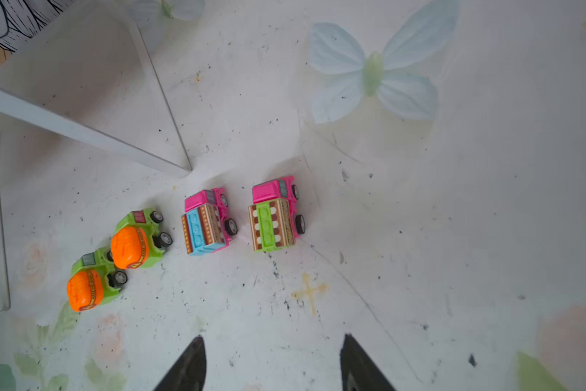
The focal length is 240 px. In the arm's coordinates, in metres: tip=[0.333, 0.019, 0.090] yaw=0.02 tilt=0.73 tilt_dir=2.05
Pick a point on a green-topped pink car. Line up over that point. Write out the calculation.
Green-topped pink car: at (273, 215)
Where the gripper would land: (313, 308)
Gap right in the image ≈ -0.017 m
Gap up in the image ≈ 0.056 m
Image right, in the arm's axes = (cos(yaw), sin(yaw)) = (cos(0.02), sin(0.02)) = (1.000, 0.020)
Image up, in the arm's axes = (-sin(yaw), cos(yaw)) = (-0.020, 1.000)
Move = gap right × image right + gap up × image up = -0.017 × (1.000, 0.020) + 0.056 × (-0.020, 1.000) = (-0.018, 0.056) m
Target = tip + move = (0.333, 0.019) + (-0.018, 0.056) = (0.315, 0.075) m
Distance to move = √((-0.018)² + 0.056²) = 0.059 m
Lined up before the move (within 0.02 m)? 0.059 ≥ 0.02, so no
